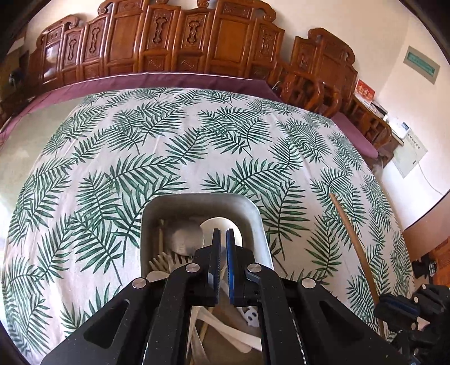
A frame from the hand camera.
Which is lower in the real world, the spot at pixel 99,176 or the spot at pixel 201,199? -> the spot at pixel 99,176
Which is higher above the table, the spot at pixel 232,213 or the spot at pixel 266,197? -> the spot at pixel 232,213
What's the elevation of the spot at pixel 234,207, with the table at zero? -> 3.9 centimeters
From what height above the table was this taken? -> 20.4 centimeters
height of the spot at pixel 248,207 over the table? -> 4.7 centimeters
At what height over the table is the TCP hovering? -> 8.0 centimeters
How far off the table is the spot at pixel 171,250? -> 2.1 centimeters
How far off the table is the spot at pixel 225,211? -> 3.2 centimeters
